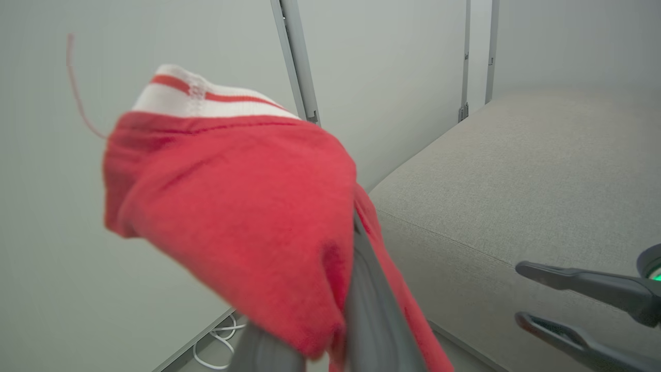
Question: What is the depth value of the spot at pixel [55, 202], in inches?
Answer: 16.4

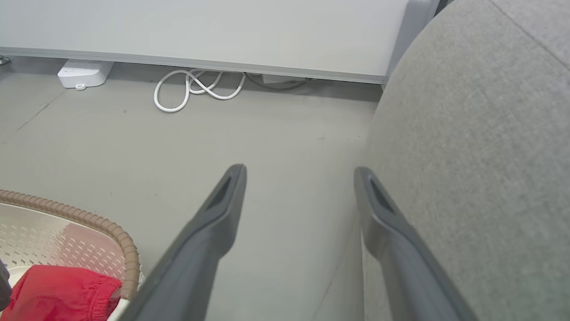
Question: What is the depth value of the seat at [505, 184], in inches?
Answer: 4.0

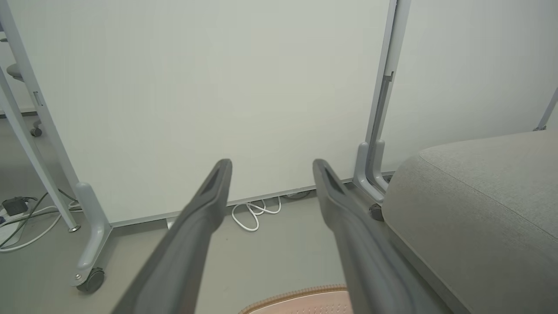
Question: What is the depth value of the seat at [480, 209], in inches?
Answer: 15.1

